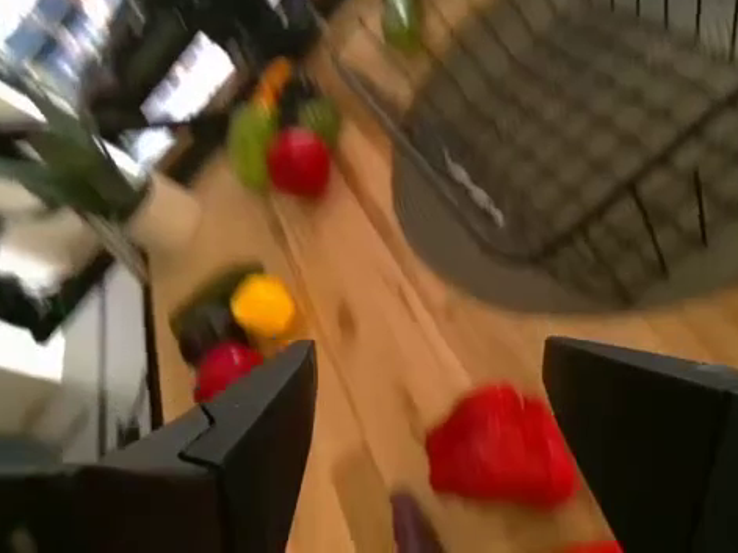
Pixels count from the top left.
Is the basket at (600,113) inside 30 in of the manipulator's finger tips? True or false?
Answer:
True
